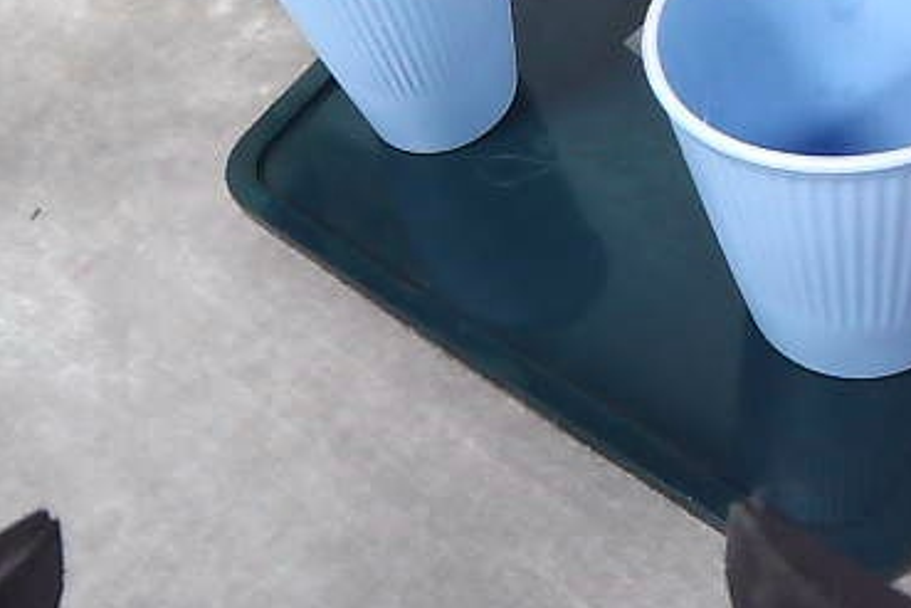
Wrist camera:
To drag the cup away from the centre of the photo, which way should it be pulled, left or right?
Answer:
right
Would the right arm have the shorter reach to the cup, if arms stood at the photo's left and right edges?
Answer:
yes
